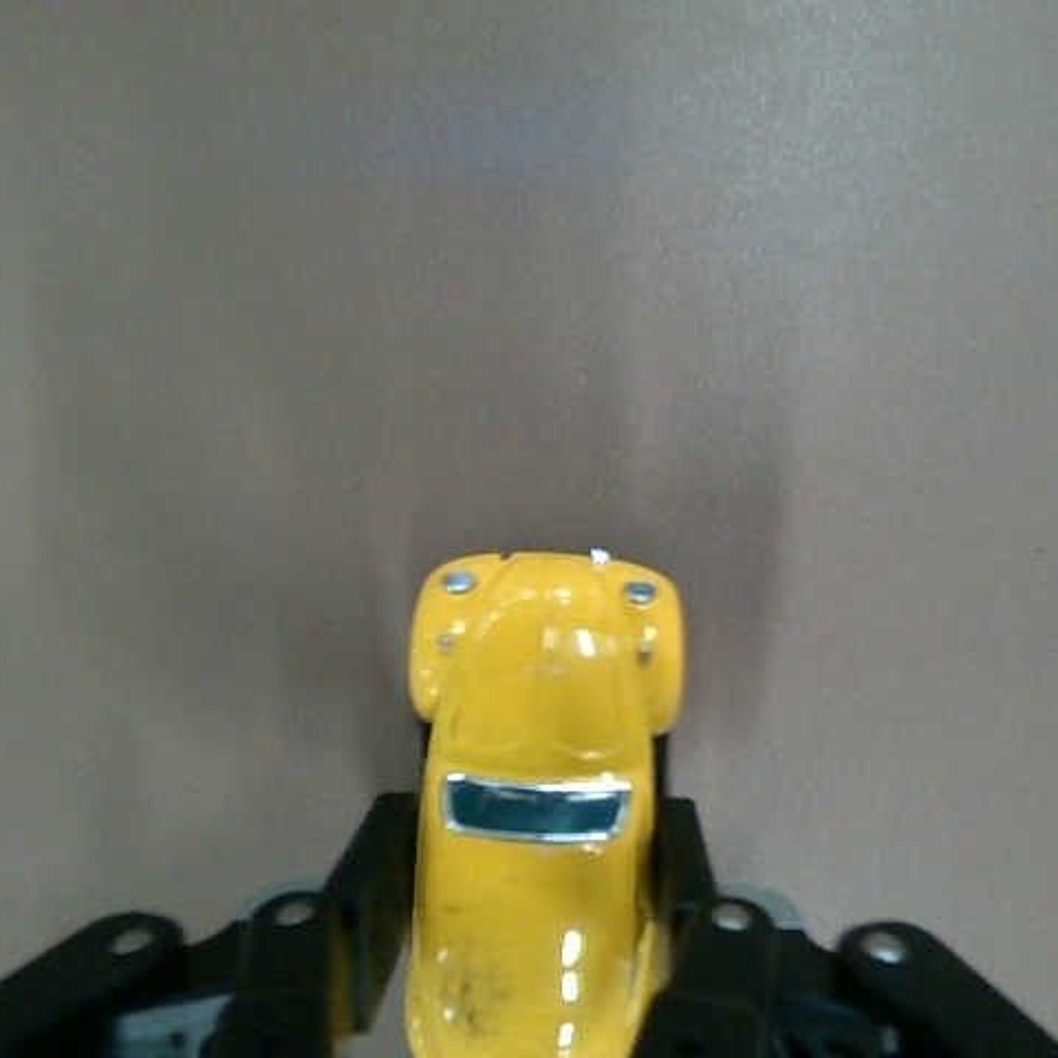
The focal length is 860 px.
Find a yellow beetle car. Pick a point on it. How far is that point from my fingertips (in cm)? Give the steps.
Where the fingertips would meet: at (537, 842), depth ≈ 16.4 cm
Yellow beetle car: at (547, 655), depth ≈ 13.9 cm
Ahead = object depth - fingertip depth = 13.9 - 16.4 = -2.5 cm
Right of the fingertips ≈ 0.3 cm
Down from the fingertips ≈ -4.0 cm
Distance = √(ahead² + right² + down²) = √((-2.5)² + 0.3² + (-4.0)²) = 4.7 cm
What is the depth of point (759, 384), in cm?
15.8
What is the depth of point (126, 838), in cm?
16.5
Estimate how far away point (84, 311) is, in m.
0.156
